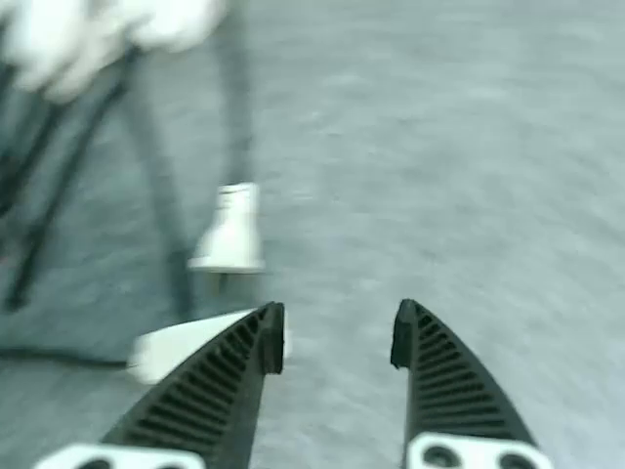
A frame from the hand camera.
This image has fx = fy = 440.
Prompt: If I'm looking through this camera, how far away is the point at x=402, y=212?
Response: 19.4 cm

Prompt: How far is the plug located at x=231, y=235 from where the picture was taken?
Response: 18.9 cm

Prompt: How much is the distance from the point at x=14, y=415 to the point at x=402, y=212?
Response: 18.6 cm

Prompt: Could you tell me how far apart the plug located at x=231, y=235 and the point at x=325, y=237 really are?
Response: 4.0 cm

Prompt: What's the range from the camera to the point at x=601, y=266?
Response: 19.2 cm

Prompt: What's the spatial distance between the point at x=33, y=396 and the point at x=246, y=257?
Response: 10.6 cm

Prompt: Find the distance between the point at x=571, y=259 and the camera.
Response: 19.2 cm

